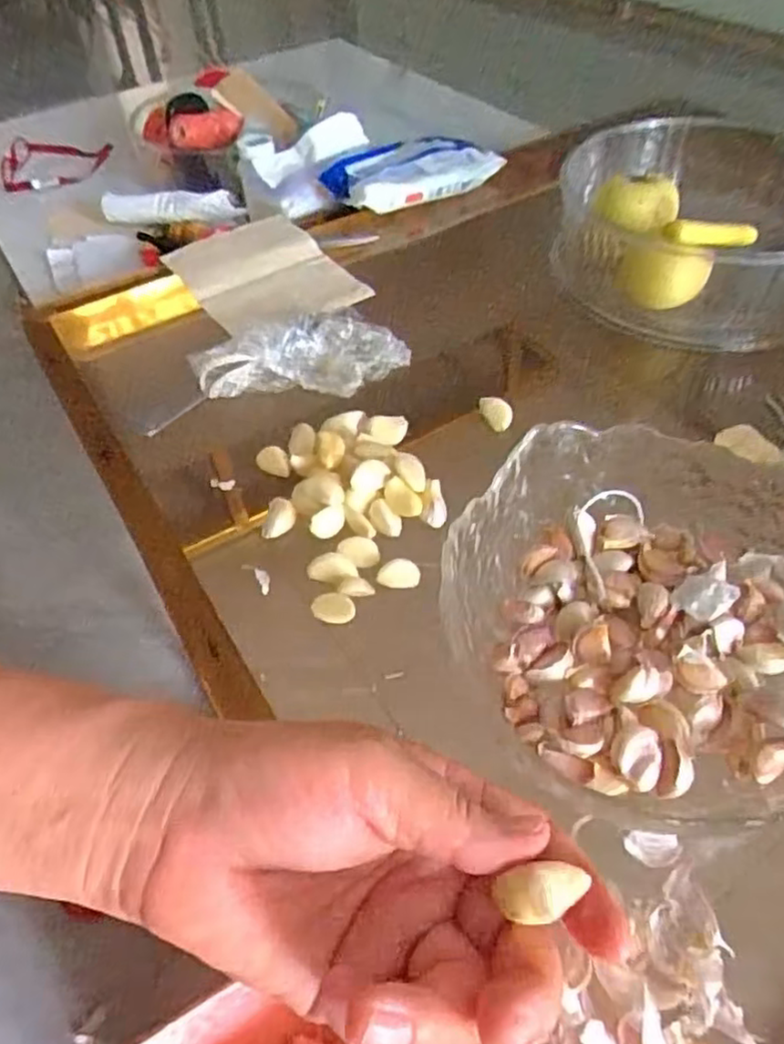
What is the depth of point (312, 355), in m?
0.488
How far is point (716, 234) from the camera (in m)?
0.479
